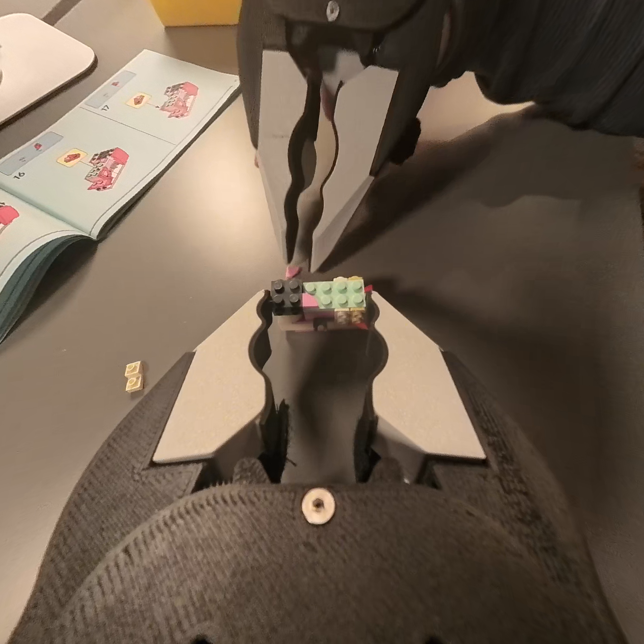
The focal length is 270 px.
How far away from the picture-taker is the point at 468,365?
0.157 meters

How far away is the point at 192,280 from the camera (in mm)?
183

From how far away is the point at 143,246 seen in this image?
0.636ft

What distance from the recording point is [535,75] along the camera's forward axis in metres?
0.176

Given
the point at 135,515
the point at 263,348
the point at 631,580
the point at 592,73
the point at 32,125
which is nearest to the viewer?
the point at 135,515

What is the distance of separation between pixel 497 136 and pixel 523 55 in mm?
55

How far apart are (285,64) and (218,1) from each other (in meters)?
0.254

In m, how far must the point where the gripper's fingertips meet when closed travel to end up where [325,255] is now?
0.029

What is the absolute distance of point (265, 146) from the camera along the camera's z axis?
0.143 meters

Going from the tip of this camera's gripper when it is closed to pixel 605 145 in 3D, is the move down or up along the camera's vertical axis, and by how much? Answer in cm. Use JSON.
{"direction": "up", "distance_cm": 12.2}

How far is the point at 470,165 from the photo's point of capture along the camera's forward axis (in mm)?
208

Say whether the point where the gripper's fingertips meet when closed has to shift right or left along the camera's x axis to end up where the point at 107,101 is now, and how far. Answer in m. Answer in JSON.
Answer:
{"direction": "left", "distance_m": 0.198}

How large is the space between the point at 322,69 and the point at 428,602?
0.662 feet

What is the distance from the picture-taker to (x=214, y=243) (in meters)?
0.193

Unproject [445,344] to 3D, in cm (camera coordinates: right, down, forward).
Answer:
(7.4, 1.3, 16.2)

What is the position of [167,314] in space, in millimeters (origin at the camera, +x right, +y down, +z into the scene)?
(-100, -5, 175)

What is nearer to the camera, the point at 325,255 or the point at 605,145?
the point at 325,255

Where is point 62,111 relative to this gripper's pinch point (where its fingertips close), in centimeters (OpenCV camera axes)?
(-23.8, -17.8, 9.6)

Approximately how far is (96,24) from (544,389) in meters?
0.538

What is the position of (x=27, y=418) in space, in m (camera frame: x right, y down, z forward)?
(-0.169, 0.056, 0.155)

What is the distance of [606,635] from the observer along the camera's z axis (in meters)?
0.040

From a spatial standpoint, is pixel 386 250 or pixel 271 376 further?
pixel 386 250

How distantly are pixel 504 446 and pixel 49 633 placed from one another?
88 mm

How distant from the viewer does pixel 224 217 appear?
200 millimetres

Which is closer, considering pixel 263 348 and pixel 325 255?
pixel 263 348

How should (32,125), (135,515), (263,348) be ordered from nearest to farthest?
(135,515)
(263,348)
(32,125)

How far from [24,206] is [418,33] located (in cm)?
26.5
